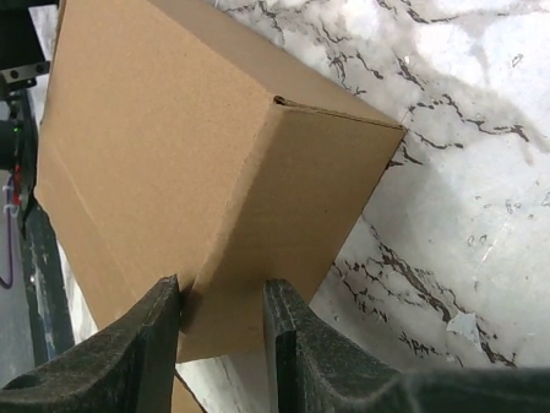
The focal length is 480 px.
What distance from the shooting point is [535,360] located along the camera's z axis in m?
0.12

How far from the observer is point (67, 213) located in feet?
0.78

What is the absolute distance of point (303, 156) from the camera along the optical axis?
5.10 inches

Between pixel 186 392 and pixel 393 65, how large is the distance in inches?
5.48

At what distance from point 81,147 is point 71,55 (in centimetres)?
4.7

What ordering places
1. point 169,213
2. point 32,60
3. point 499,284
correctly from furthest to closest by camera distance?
point 32,60 → point 169,213 → point 499,284

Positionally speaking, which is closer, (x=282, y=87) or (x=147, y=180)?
(x=282, y=87)

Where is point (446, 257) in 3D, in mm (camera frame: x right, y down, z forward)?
(47, 14, 136)

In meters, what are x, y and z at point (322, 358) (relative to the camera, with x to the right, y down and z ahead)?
(0.008, 0.027, 0.084)

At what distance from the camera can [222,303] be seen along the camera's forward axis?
146 millimetres

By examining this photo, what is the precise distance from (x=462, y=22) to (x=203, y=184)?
8.5 cm

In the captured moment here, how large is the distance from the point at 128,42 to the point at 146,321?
11.9 cm

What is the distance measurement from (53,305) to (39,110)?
9.16 inches

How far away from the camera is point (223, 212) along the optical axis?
130 millimetres

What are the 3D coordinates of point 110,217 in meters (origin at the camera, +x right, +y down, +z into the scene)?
(-0.067, 0.005, 0.193)

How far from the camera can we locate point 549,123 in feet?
0.39

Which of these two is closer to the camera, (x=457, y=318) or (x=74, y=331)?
(x=457, y=318)

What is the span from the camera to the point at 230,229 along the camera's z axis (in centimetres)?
13.1

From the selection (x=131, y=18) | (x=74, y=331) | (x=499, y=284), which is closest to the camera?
(x=499, y=284)

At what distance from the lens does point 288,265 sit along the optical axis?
15.4 cm

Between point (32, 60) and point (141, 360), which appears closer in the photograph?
point (141, 360)

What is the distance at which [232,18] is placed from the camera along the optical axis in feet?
0.76
